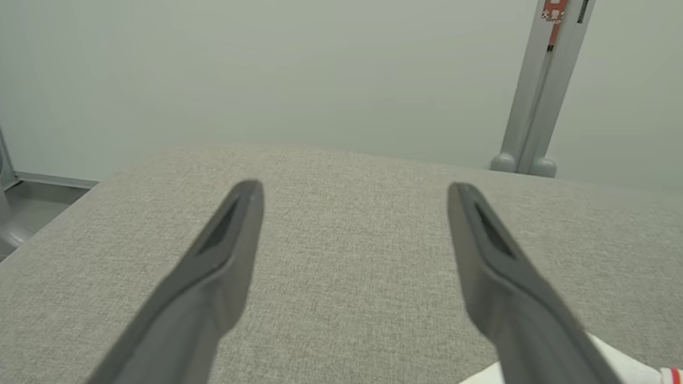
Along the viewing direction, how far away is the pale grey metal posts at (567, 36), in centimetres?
67.3 cm, roughly.

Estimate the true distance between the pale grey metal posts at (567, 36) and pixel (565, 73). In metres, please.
About 0.057 m apart.

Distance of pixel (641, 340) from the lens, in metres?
Estimated at 0.265 m.

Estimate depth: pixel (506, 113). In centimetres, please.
Approximately 74.3 cm.

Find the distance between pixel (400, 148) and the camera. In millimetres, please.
Maybe 794 mm.

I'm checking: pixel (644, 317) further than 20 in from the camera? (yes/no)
no

